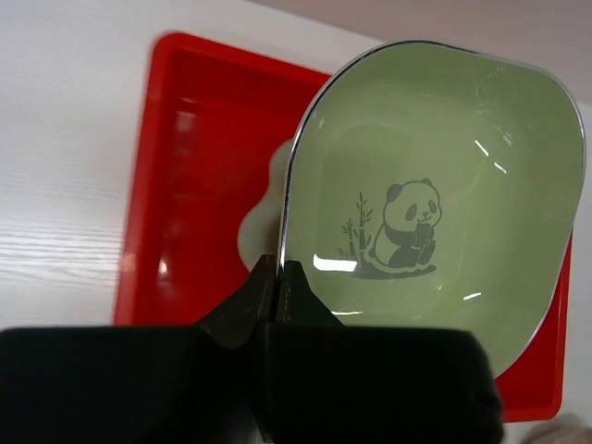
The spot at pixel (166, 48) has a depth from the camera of 24.4 cm.
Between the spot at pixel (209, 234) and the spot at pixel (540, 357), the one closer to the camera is the spot at pixel (209, 234).
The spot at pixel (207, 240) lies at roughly 32.6 cm from the camera.
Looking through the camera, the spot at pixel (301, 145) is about 15.4 cm away.
